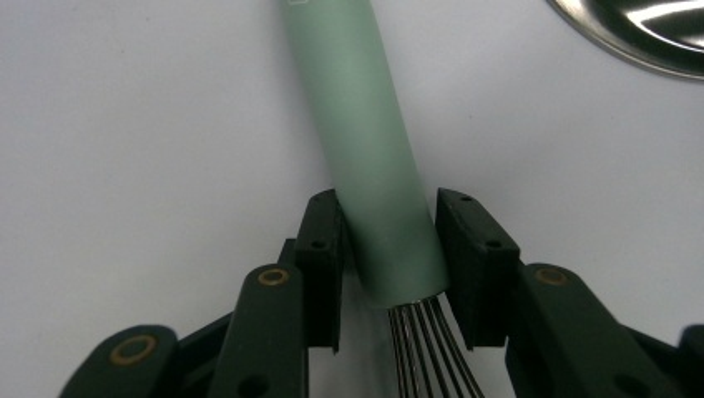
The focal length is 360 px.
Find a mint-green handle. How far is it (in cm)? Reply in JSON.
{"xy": [331, 25], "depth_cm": 8.2}
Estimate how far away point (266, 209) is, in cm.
11.2
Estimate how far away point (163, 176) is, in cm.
11.1
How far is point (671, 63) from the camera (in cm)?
11.6
